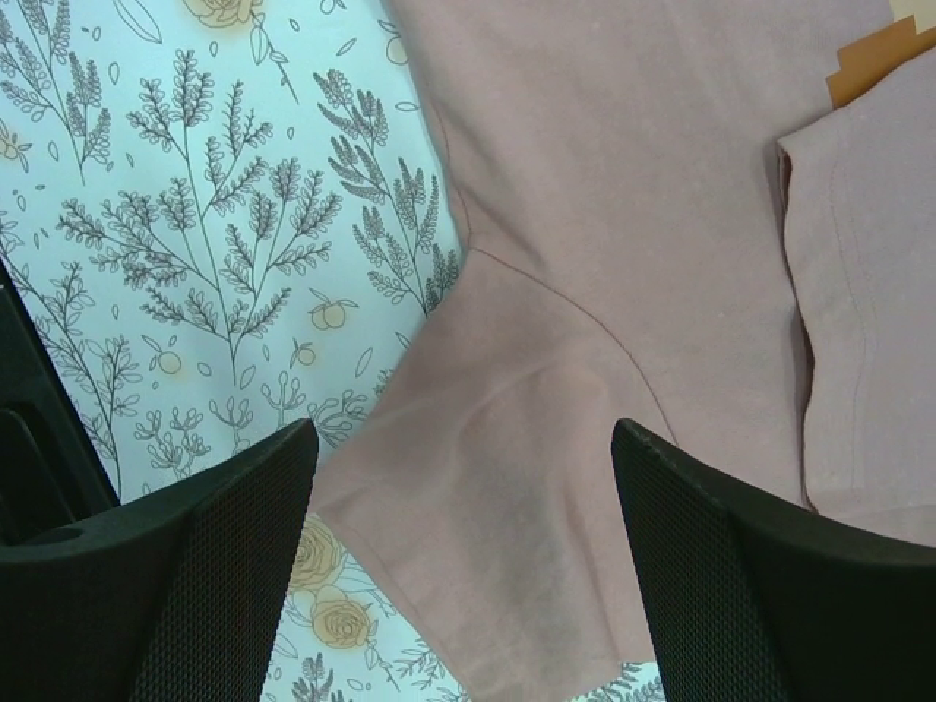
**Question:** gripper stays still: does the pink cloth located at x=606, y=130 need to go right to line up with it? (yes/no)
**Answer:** no

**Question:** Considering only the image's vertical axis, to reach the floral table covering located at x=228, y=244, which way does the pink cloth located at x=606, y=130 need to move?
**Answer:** down

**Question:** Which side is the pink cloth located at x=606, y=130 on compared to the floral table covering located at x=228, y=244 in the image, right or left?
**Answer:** right

